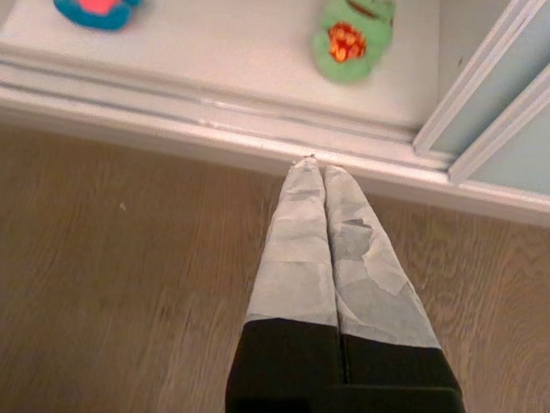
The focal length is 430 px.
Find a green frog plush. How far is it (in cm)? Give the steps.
Position in the image: (354, 31)
Edge pixels: (321, 18), (383, 51)
Apparent span = √((383 - 321)² + (51 - 18)²) = 70 px
Actual span ≈ 12.1 cm
Distance from the camera = focal length · actual span / apparent span = 430 · 12.1 / 70 = 74.3 cm
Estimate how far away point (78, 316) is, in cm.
66.7
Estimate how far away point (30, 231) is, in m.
0.71
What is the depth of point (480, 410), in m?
0.67
